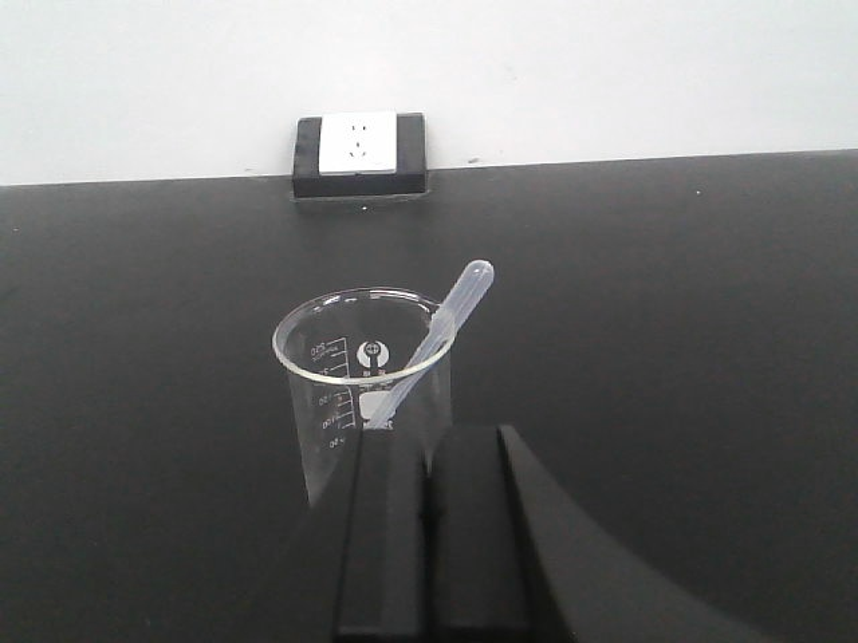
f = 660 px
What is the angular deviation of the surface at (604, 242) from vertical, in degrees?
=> about 90°
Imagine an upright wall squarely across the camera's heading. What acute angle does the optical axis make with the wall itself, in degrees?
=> about 60°
